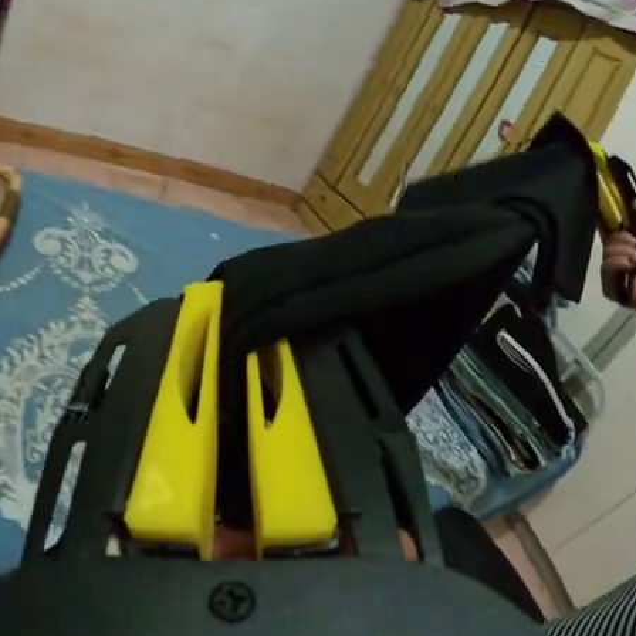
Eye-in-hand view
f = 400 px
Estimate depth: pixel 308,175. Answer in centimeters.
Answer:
Roughly 324 centimeters.
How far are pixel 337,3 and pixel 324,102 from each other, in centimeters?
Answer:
Roughly 77 centimeters.
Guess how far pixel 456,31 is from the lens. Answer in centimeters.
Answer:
Roughly 219 centimeters.
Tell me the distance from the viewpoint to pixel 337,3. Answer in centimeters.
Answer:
Roughly 231 centimeters.
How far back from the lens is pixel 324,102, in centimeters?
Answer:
Roughly 283 centimeters.
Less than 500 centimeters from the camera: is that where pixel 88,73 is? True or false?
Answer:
True.
